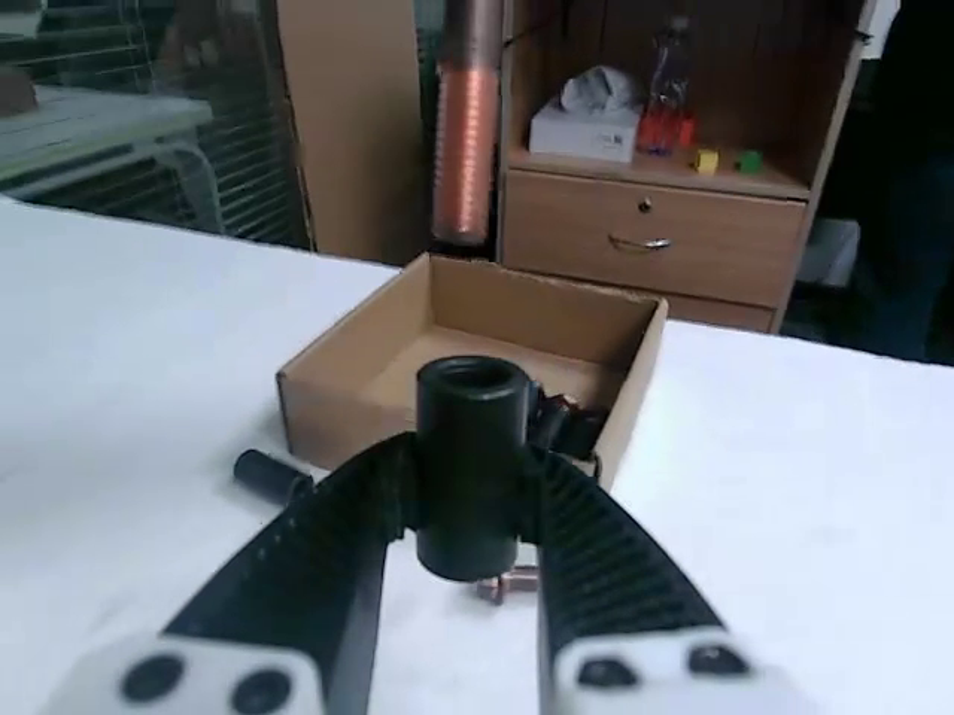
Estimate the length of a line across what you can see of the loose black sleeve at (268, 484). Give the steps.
Real span ≈ 1.7 cm
Edges: (262, 497), (280, 461)
Apparent span = sqrt((280 - 262)^2 + (497 - 461)^2) = 40 px
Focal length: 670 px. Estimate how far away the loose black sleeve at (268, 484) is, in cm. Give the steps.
Depth = focal length * real span / apparent span = 670 * 1.7 / 40 = 28.5 cm
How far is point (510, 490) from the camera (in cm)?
12.7
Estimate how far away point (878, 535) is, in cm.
29.7
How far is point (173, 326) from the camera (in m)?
0.414
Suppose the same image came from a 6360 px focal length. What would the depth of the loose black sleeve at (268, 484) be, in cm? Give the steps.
Depth = focal length * real span / apparent span = 6360 * 1.7 / 40 = 270.3 cm
